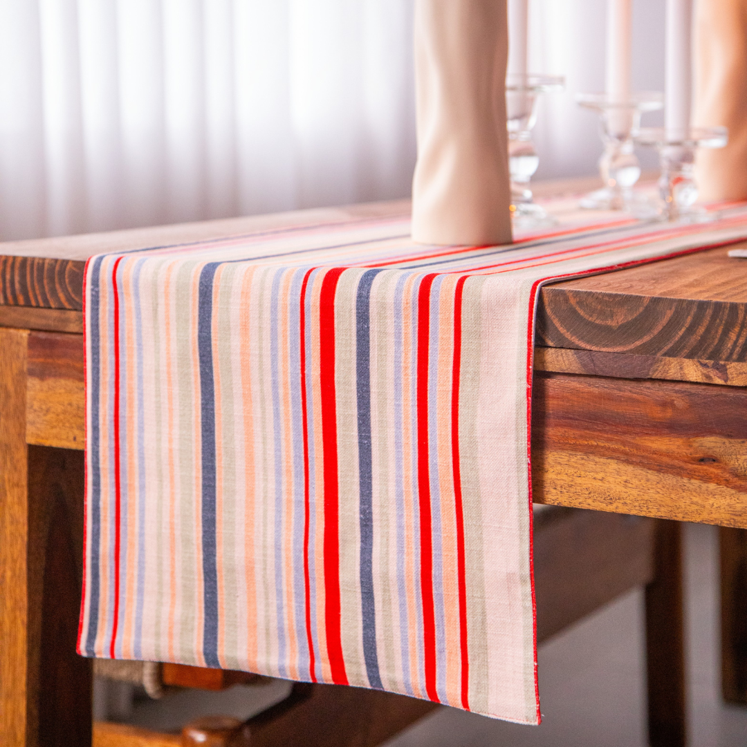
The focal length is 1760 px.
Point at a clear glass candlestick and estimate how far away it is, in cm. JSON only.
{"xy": [523, 145], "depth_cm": 157.6}
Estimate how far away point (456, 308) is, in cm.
114.7
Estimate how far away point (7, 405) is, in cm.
134.1
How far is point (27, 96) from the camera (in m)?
2.007
